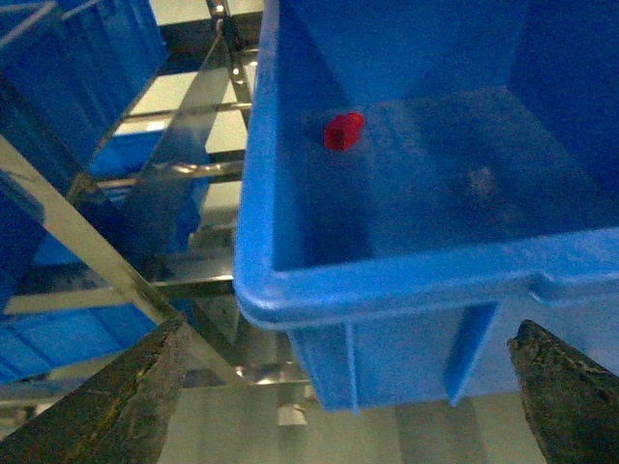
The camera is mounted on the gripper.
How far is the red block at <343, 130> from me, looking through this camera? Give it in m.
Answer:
0.507
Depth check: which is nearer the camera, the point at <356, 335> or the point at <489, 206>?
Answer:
point at <356, 335>
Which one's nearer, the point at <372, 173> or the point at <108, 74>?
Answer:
point at <372, 173>
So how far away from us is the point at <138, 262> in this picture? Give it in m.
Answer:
0.387
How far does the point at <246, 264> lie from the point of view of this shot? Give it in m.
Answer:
0.166
